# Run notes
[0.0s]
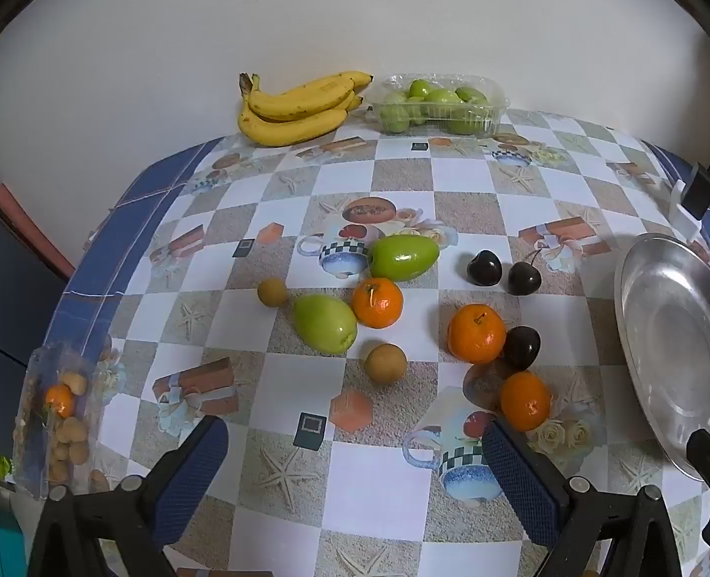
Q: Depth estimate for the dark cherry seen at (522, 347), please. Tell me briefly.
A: 17.4 centimetres.
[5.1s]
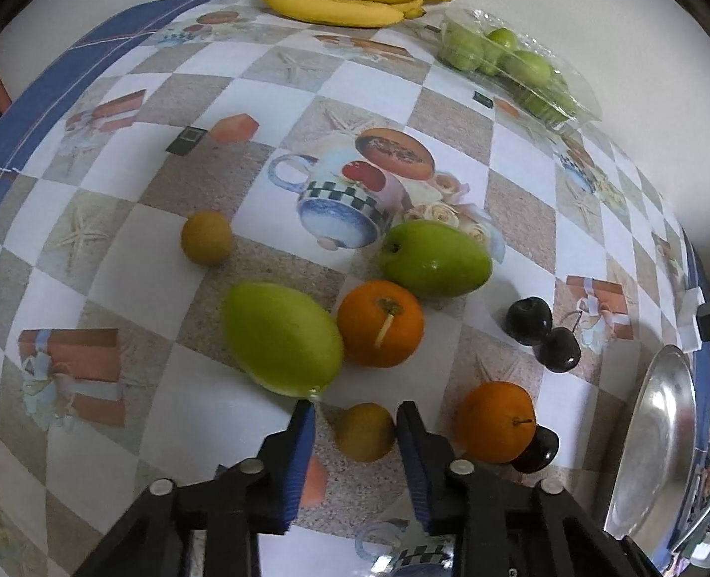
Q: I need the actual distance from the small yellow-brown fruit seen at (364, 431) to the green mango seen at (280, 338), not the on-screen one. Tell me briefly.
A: roughly 5.0 centimetres
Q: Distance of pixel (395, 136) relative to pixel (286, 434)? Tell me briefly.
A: Close to 18.4 centimetres.
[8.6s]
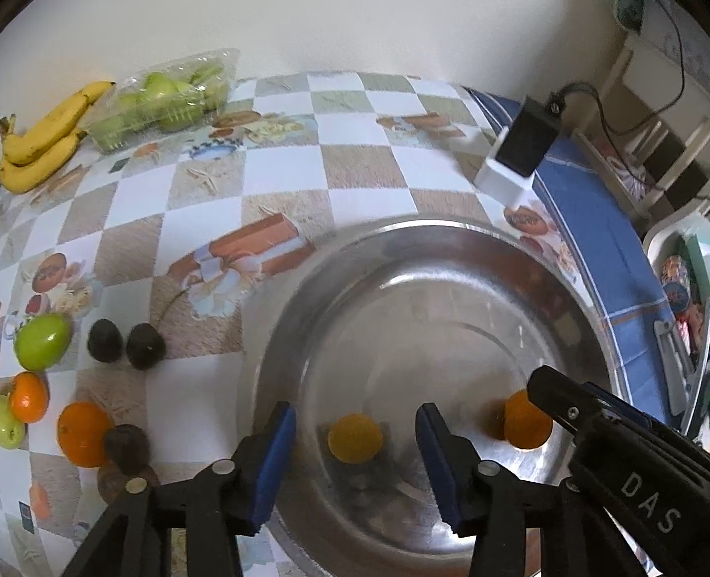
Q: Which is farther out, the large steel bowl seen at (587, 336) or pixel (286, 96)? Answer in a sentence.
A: The more distant is pixel (286, 96).
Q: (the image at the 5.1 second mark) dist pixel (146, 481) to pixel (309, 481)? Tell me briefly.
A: Straight line: 8.3 centimetres.
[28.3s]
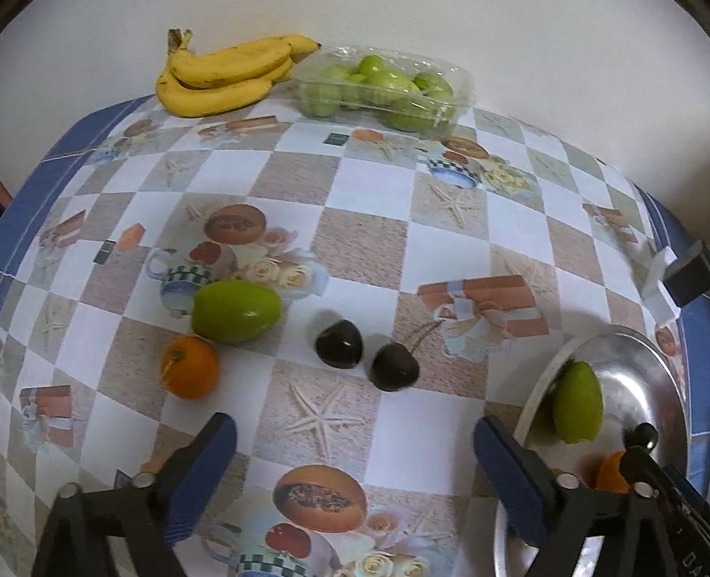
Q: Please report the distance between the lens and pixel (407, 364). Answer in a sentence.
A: It's 16.1 centimetres away.
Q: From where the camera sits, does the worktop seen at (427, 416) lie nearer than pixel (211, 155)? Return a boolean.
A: true
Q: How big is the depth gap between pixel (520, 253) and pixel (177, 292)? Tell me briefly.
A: By about 3.0 centimetres.
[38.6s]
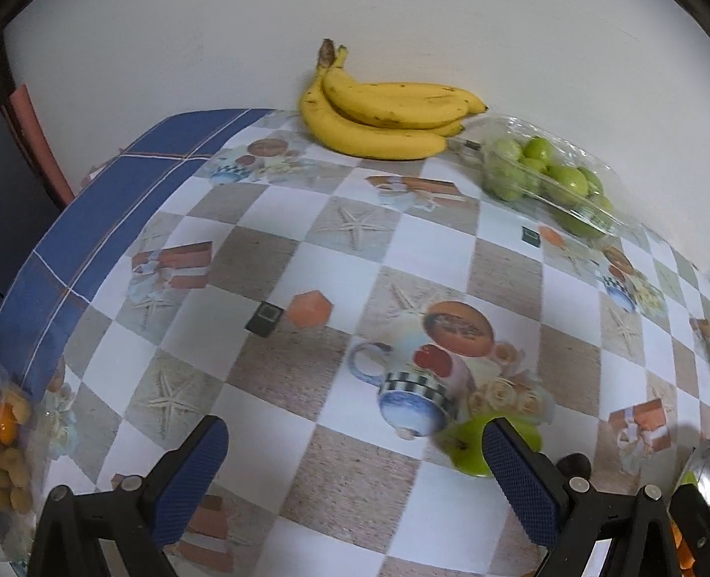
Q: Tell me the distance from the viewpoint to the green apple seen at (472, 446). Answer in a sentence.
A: Its depth is about 13.2 centimetres.
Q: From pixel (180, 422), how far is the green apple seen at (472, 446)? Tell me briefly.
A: Roughly 17.7 centimetres.
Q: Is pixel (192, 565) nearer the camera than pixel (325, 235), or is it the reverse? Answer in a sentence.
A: Pixel (192, 565) sits closer.
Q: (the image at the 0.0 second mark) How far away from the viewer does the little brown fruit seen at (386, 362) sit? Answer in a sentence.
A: That's 19.0 centimetres.
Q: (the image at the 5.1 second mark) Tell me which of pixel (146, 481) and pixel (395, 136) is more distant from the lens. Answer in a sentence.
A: It's pixel (395, 136).
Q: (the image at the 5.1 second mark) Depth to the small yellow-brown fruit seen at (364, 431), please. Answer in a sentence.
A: Its depth is about 11.2 centimetres.
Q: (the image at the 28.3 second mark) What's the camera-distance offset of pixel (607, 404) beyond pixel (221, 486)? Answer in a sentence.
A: I'd say 2.9 centimetres.
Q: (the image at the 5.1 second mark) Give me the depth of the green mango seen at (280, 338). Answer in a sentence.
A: It's roughly 10.2 centimetres from the lens.
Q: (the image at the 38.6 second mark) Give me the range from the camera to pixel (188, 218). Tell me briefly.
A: About 26.5 centimetres.
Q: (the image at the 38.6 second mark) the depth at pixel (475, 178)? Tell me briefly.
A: Roughly 30.7 centimetres.
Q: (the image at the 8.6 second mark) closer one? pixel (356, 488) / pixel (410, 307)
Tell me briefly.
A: pixel (356, 488)
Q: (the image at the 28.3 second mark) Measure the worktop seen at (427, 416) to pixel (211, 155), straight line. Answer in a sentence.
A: It's about 29.9 centimetres.
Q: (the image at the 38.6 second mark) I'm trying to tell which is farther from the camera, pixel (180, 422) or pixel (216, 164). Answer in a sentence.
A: Pixel (216, 164) is further.
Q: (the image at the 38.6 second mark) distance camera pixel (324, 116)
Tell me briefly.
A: Roughly 30.1 centimetres.
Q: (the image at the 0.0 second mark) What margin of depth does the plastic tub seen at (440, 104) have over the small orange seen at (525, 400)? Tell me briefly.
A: About 18.4 centimetres further away.
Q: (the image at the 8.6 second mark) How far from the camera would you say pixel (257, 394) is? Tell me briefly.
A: Maybe 12.6 centimetres.
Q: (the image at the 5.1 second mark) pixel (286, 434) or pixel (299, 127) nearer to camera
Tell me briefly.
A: Pixel (286, 434), it seems.
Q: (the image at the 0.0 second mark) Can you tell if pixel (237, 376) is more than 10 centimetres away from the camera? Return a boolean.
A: true
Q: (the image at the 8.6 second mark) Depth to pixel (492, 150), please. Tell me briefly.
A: About 25.4 centimetres.
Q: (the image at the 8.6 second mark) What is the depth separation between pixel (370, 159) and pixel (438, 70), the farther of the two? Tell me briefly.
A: Roughly 10.8 centimetres.
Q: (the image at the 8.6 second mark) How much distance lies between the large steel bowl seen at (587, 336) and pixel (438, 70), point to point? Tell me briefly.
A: About 41.4 centimetres.
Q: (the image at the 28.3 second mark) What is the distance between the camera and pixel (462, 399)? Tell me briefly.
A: Looks like 17.0 centimetres.
